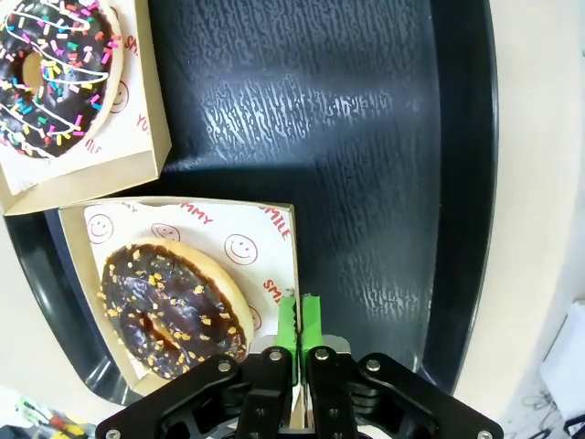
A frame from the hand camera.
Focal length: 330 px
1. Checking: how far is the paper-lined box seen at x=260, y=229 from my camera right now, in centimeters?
14.7 cm
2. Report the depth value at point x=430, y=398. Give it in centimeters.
8.0 cm
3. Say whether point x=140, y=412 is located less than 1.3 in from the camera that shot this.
no
